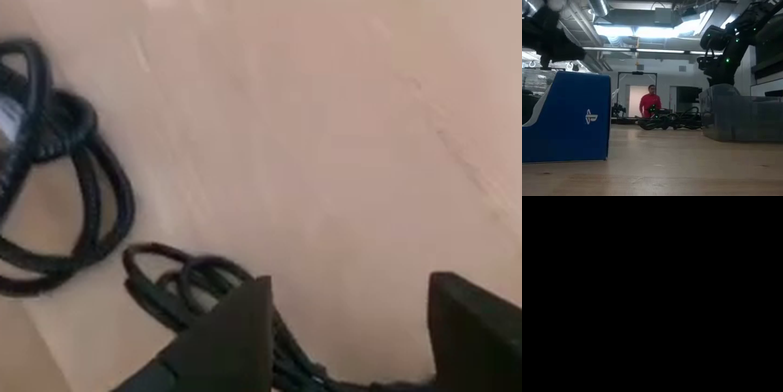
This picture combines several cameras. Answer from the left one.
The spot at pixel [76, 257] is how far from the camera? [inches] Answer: about 7.1 inches
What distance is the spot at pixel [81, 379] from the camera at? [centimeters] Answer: about 18.4 centimeters
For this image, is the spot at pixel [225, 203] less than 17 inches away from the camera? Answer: yes
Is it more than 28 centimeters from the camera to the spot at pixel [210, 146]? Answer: no
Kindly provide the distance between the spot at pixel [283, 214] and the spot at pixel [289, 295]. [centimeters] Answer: about 2.5 centimeters
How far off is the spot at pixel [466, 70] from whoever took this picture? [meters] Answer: about 0.195 meters
